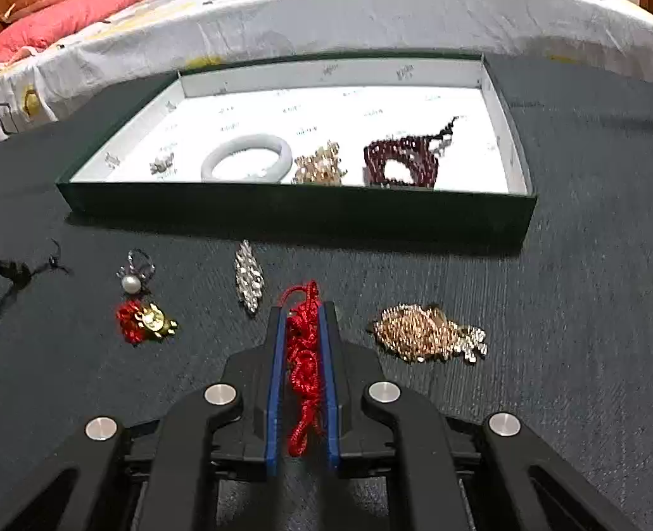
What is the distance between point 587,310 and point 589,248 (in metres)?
0.046

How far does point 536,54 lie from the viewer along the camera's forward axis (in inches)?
17.25

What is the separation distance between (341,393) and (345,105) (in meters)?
0.299

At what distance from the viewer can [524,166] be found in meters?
0.194

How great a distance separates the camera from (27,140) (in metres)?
0.434

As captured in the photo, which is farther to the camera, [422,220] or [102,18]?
[102,18]

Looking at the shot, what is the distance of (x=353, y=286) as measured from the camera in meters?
0.195

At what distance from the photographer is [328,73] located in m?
0.348

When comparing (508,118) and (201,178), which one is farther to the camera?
(201,178)

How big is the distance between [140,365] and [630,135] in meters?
0.399

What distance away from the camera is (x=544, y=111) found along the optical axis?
0.285m

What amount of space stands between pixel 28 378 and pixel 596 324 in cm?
30.6

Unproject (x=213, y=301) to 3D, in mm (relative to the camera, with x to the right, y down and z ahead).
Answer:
(-59, 20, 199)

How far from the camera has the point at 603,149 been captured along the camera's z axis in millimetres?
240

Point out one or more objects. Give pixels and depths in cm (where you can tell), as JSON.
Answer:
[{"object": "pale jade bangle", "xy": [248, 157]}, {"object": "red knotted cord", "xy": [302, 367]}, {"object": "small flower brooch", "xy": [163, 163], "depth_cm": 29.3}, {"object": "rhinestone clip", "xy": [248, 279], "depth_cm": 19.9}, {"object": "green box", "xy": [297, 211], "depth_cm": 20.9}, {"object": "pearl ring", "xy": [136, 279]}]

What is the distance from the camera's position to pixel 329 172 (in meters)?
0.232

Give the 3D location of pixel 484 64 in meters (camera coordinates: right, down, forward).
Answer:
(0.147, -0.177, 0.298)

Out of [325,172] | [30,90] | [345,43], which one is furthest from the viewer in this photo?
[30,90]
